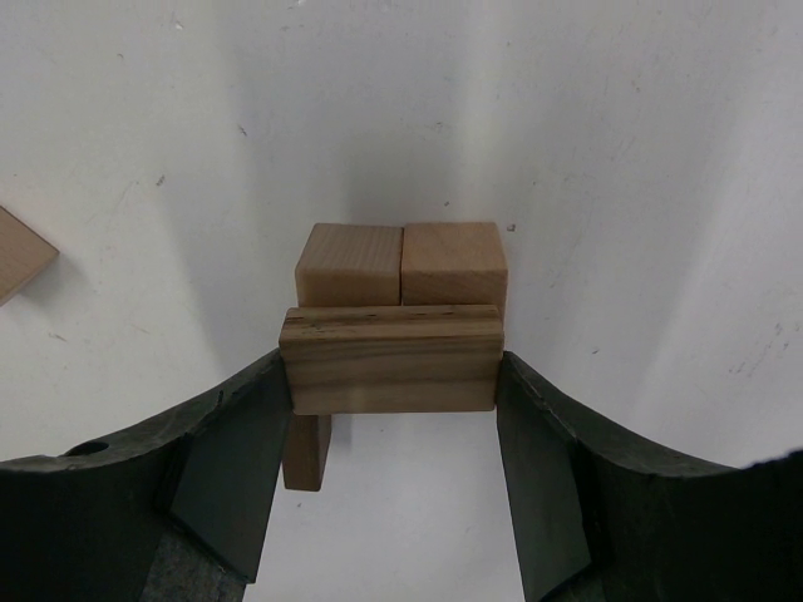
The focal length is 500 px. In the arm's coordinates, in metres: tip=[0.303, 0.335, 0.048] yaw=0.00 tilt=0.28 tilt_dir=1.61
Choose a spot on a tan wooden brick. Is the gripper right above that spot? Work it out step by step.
Tan wooden brick: pixel (392, 361)
Where the gripper would land: (394, 359)
Gap right in the picture ≈ 0.000 m
Gap up in the picture ≈ 0.010 m
Picture right, in the arm's axes = (cos(yaw), sin(yaw)) = (cos(0.00), sin(0.00)) = (1.000, 0.000)
Picture up, in the arm's axes = (-sin(yaw), cos(yaw)) = (0.000, 1.000)
Move = gap right × picture right + gap up × picture up = 0.000 × (1.000, 0.000) + 0.010 × (0.000, 1.000) = (0.000, 0.010) m
Target = tip + move = (0.303, 0.335) + (0.000, 0.010) = (0.303, 0.345) m
Distance to move = √(0.000² + 0.010²) = 0.010 m
Lined up (within 0.02 m)? 0.010 < 0.02, so yes
